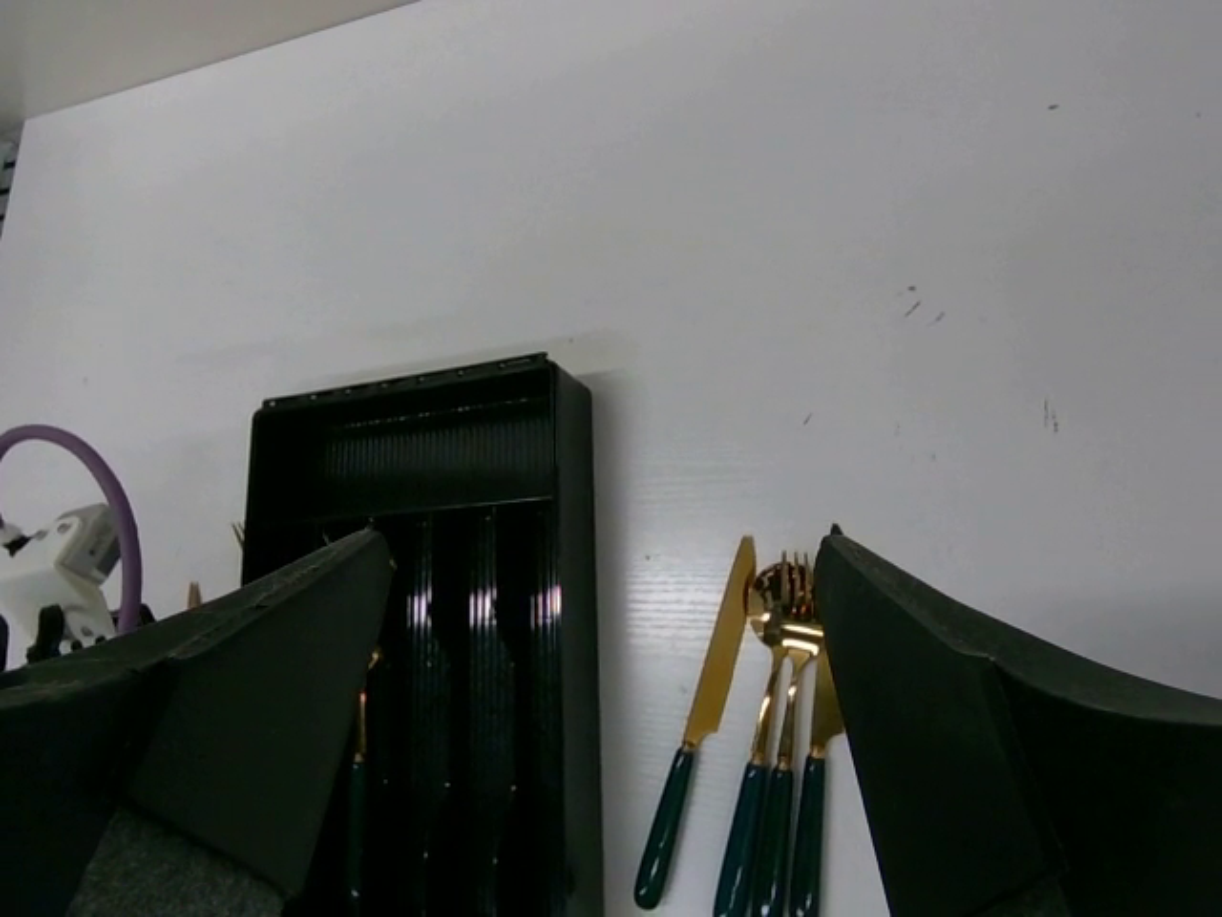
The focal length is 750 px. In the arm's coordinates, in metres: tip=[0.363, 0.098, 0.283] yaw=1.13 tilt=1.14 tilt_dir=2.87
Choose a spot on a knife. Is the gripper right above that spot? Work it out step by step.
Knife: at (732, 619)
Where the gripper would land: (800, 603)
Gap right in the image ~ -0.037 m
Gap up in the image ~ -0.008 m
Image right, in the arm's axes = (cos(yaw), sin(yaw)) = (cos(1.13), sin(1.13)) = (0.427, 0.904)
Image up, in the arm's axes = (-sin(yaw), cos(yaw)) = (-0.904, 0.427)
Move = gap right * image right + gap up * image up = -0.037 * (0.427, 0.904) + (-0.008) * (-0.904, 0.427) = (-0.009, -0.037) m
Goal = tip + move = (0.363, 0.098) + (-0.009, -0.037) = (0.354, 0.061) m
Length of the move = sqrt((-0.009)**2 + (-0.037)**2) = 0.038 m
Lined up (within 0.02 m)? 0.038 >= 0.02, so no
